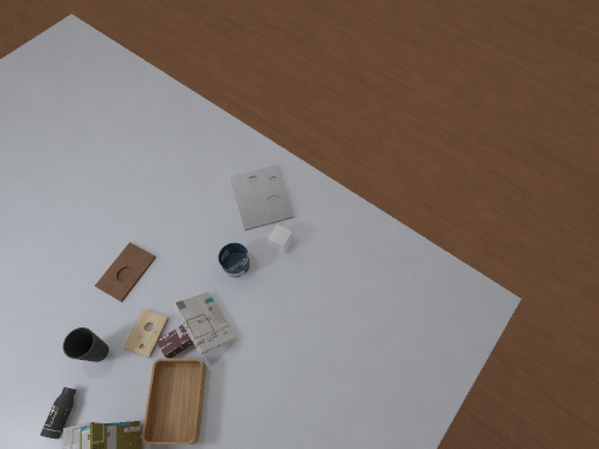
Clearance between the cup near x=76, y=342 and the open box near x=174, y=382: 13 centimeters
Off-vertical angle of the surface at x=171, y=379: 90°
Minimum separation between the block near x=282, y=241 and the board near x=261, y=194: 3 centimeters
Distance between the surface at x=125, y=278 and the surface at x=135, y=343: 19 centimeters
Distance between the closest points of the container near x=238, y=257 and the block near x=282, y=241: 7 centimeters
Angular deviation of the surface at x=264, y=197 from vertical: 86°
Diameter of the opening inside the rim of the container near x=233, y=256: 8 centimeters
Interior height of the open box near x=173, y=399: 4 centimeters
